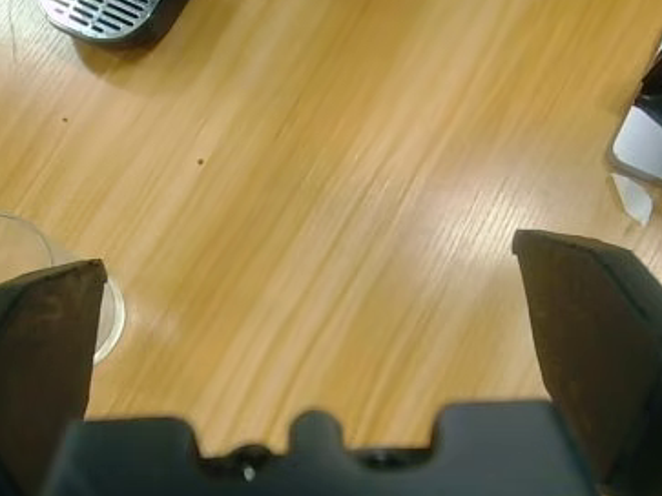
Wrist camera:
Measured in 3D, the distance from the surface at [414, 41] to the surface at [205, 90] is 138 millimeters.
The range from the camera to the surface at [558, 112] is 342 millimeters.
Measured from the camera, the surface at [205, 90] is 361 millimeters away.
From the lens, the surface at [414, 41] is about 362 millimeters away.
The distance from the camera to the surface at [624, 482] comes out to 85 millimeters.
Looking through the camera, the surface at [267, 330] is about 313 millimeters away.
